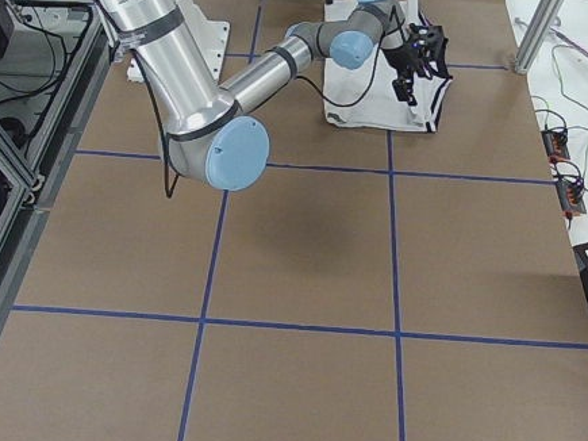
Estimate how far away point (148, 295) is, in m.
1.055
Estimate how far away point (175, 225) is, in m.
1.150
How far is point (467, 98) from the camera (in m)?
1.392
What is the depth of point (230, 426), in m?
0.911
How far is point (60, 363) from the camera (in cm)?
97.7
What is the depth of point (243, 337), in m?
1.005
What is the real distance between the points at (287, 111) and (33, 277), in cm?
72.5
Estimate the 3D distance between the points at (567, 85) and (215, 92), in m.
1.277
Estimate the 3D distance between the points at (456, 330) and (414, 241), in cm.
21.0
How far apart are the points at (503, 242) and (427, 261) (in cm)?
18.3
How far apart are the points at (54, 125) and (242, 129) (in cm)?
191.6
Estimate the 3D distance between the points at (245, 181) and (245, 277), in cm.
36.5
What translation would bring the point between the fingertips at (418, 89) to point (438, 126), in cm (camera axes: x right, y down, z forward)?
7.6, 8.0, 9.3
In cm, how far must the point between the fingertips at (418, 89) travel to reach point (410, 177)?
21.6
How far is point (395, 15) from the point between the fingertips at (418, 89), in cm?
24.9
